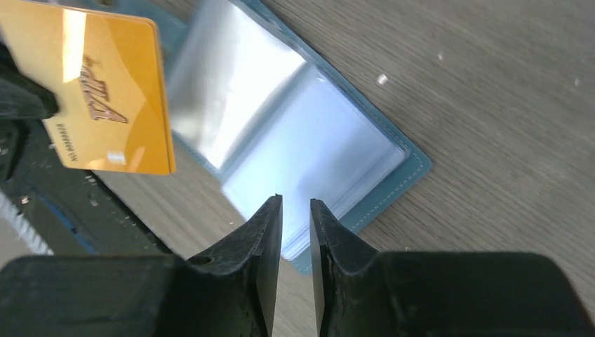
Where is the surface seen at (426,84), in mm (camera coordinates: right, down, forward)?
(63, -42, 150)

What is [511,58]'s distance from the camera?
0.135 m

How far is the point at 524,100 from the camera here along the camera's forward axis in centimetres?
13.6

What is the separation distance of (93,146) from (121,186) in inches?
4.31

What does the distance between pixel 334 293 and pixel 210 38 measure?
0.163m

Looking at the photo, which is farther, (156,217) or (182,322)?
(156,217)

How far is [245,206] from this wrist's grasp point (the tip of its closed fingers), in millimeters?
49

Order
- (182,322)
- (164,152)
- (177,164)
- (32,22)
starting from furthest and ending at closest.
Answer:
1. (177,164)
2. (164,152)
3. (32,22)
4. (182,322)

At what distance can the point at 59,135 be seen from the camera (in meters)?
0.146

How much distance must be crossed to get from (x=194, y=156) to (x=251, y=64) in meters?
0.080

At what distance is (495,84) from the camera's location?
0.457 ft

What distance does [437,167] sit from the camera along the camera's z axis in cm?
15.4

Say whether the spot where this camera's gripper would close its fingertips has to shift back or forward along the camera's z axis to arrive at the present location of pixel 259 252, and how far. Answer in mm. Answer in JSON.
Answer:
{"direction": "back", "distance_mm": 59}

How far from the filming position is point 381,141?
0.150m

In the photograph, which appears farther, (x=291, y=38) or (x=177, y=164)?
(x=177, y=164)

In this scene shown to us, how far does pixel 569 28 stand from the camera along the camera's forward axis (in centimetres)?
12.7

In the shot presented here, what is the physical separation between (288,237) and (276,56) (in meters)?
0.102

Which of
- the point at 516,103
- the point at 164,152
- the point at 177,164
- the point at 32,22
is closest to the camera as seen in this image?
the point at 32,22

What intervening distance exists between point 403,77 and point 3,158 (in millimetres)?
368

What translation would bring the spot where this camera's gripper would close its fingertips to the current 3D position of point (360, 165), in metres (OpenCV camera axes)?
(0.035, -0.019, 0.006)

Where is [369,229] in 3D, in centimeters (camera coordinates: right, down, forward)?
(4.0, 3.4, 17.4)

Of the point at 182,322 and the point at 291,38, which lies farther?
the point at 291,38

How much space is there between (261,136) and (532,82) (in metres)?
0.135

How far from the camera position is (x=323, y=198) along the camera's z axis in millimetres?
166

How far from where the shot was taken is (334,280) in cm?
6.8

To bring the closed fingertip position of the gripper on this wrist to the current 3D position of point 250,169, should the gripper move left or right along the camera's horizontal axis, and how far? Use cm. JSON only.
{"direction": "left", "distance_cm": 2.6}

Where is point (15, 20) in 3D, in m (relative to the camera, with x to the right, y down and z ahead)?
(-0.105, -0.056, 0.112)
